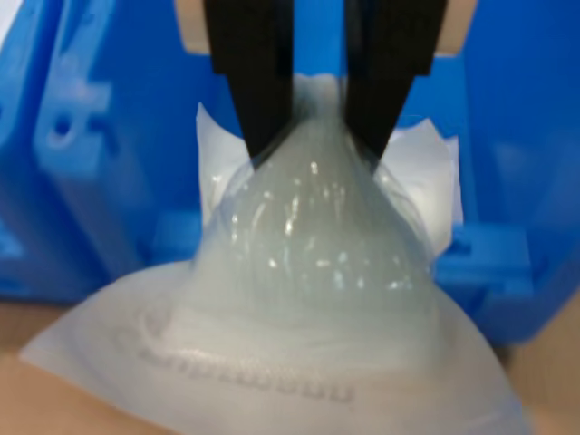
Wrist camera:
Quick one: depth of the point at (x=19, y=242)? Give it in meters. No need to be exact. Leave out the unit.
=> 0.17
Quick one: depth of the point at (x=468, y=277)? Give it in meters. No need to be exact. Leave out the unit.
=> 0.17
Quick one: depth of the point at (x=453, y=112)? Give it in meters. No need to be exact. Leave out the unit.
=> 0.28
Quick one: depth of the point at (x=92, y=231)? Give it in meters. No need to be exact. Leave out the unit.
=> 0.16
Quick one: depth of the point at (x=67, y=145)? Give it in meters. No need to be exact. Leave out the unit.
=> 0.13
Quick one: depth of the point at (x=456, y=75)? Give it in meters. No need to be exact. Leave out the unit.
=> 0.29
